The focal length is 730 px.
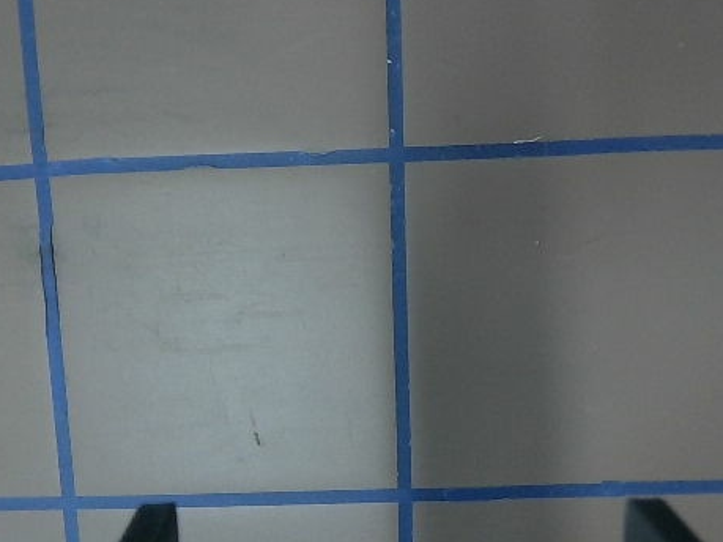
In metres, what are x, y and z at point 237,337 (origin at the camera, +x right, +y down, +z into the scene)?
(-0.086, 0.046, 0.504)

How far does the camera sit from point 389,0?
470 millimetres

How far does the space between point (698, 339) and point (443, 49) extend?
10.30 inches

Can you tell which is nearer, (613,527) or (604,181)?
(604,181)

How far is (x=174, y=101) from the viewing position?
480 mm

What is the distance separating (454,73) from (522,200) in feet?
0.314

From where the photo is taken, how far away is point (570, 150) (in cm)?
48.4

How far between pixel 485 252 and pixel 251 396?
190 millimetres

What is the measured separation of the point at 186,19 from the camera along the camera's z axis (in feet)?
1.547

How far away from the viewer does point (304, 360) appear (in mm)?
506

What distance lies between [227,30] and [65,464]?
1.060 ft

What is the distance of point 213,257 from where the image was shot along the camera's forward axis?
495 millimetres

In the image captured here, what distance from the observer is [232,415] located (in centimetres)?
51.2

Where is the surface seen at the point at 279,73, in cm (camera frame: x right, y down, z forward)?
(-5.4, -13.1, 47.7)

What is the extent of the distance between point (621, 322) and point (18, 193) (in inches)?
16.53

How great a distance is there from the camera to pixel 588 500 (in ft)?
1.708

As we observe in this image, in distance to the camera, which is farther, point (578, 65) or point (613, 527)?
point (613, 527)

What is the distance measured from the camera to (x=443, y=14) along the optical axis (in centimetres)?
47.1

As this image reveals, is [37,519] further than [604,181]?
Yes

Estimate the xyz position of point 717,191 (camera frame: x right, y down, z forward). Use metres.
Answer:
(0.236, -0.053, 0.488)

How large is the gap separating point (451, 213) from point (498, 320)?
8.1 cm
